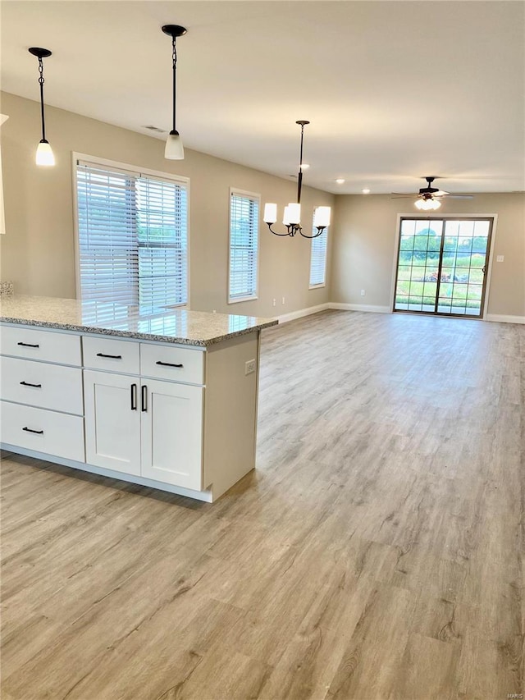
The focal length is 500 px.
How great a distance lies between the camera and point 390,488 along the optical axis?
3025 millimetres

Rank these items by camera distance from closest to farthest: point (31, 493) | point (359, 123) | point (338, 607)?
point (338, 607)
point (31, 493)
point (359, 123)

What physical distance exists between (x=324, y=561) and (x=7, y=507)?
1.69 metres

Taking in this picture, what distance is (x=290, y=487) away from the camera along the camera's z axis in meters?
3.00

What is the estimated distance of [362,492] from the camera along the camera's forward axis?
296 cm

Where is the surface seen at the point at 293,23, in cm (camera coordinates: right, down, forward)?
(15, -164, 248)

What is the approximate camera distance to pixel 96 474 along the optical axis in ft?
10.1

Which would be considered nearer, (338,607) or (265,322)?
(338,607)

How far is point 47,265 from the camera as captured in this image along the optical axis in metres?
4.33

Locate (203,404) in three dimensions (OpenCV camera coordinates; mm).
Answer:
(-311, 283, 2586)

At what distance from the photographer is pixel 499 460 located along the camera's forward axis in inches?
136

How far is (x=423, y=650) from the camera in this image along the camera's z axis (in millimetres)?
1795

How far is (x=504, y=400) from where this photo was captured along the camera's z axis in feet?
15.7

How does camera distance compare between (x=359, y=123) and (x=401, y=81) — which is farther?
(x=359, y=123)

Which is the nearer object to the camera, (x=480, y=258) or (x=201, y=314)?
(x=201, y=314)

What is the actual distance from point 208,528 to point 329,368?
11.8 feet

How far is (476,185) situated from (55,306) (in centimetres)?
760

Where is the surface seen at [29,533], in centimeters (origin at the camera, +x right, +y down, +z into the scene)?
(-114, 89, 242)

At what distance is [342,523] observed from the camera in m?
2.63

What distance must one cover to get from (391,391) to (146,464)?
2997 mm

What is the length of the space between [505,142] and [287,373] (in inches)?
129

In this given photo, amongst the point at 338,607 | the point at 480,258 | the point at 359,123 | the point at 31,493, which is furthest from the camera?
the point at 480,258

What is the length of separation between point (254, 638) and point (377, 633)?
1.53 feet
